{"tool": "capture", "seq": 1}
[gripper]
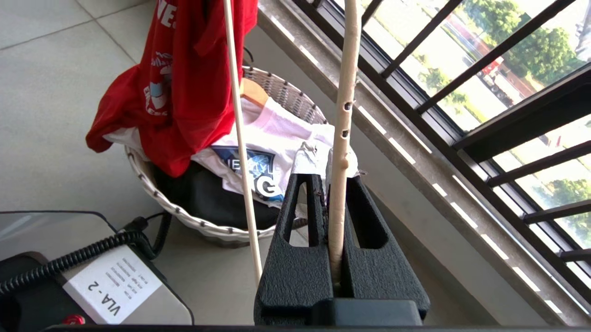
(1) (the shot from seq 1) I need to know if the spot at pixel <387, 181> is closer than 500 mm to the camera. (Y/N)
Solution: N
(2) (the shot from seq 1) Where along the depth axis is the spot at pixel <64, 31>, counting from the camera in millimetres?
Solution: 869
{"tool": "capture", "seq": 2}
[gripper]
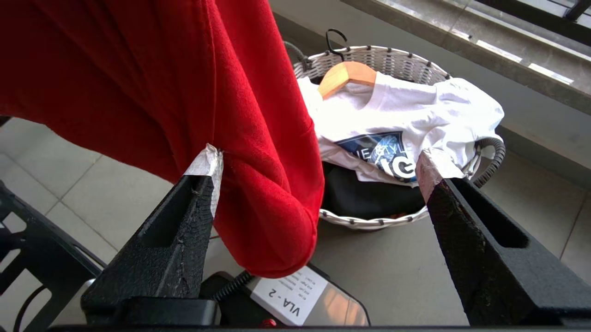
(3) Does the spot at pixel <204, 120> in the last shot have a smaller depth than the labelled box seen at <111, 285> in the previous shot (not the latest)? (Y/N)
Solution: Y
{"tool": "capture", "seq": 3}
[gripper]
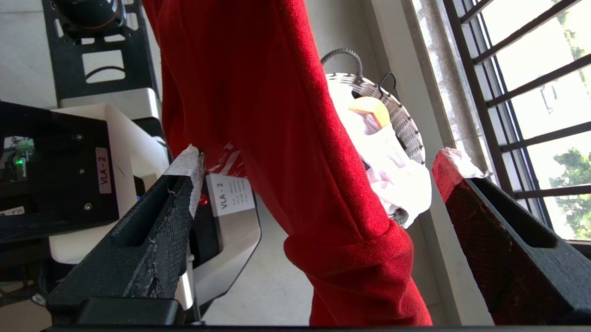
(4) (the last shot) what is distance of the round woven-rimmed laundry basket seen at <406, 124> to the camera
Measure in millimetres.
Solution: 776
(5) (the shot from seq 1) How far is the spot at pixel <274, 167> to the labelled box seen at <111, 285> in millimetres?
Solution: 325
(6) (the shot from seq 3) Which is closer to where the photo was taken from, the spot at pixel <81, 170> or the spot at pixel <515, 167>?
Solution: spot at pixel <81, 170>
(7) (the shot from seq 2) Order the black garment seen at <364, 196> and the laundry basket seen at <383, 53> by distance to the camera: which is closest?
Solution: black garment
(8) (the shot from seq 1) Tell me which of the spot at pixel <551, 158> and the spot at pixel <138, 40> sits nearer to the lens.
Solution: spot at pixel <551, 158>
